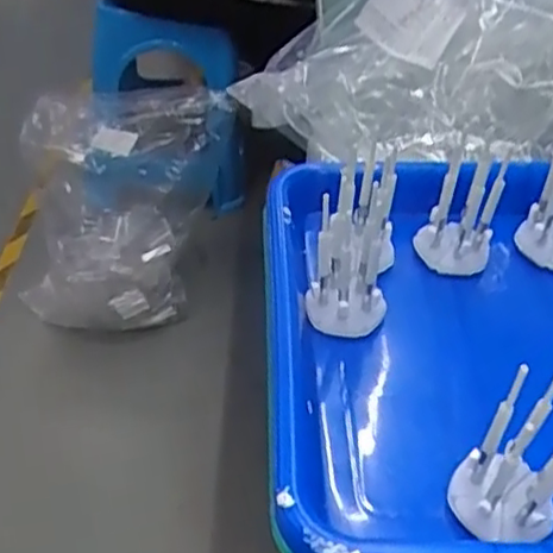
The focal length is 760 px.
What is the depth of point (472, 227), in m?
0.389
